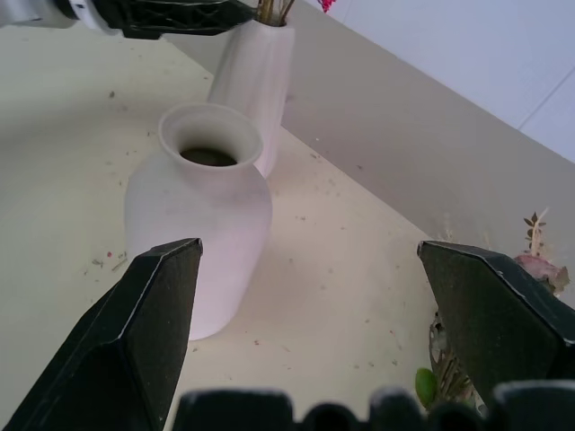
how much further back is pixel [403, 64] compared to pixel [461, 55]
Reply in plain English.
Around 103 millimeters deeper.
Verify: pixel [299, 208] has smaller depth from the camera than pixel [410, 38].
Yes
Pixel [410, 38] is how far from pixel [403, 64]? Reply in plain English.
Looks like 73 millimeters.
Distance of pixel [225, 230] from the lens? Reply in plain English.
The camera is 165 millimeters from pixel [225, 230].
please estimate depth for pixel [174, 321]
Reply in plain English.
81 millimeters.
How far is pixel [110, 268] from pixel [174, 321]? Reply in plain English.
The distance is about 197 millimeters.
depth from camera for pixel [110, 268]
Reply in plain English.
I'd say 251 millimeters.
